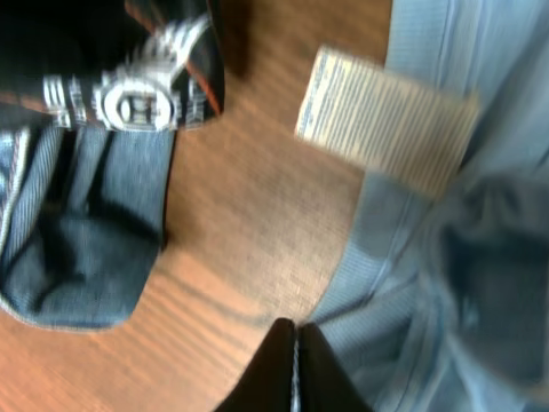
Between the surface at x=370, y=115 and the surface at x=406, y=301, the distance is 59 millimetres.
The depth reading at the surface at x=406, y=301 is 115 millimetres.
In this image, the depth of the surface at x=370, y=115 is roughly 106 millimetres.
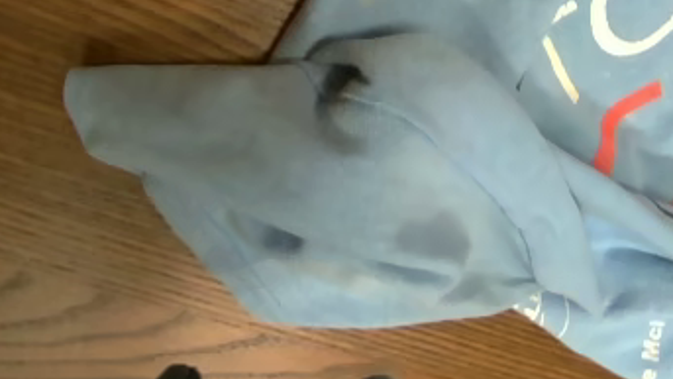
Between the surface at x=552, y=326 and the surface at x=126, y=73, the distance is 192 millimetres.
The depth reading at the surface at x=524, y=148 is 226 millimetres.
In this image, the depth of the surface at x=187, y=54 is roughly 208 millimetres.
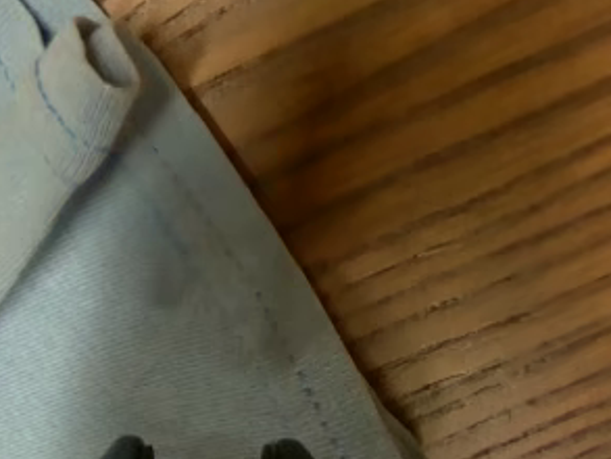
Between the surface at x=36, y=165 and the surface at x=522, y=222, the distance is 82 millimetres.
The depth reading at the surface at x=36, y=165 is 107 millimetres.
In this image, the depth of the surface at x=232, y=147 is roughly 114 millimetres.
